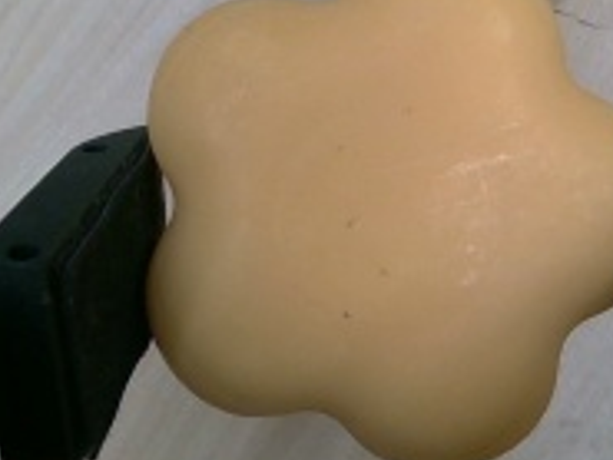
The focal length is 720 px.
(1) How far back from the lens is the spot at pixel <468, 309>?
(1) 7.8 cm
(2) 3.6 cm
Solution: 1
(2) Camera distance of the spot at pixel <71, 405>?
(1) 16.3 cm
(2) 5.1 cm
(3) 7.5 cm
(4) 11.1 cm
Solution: 3
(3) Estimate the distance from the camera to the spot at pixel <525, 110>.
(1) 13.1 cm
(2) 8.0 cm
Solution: 2
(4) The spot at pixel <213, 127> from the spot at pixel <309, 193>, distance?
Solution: 1.4 cm
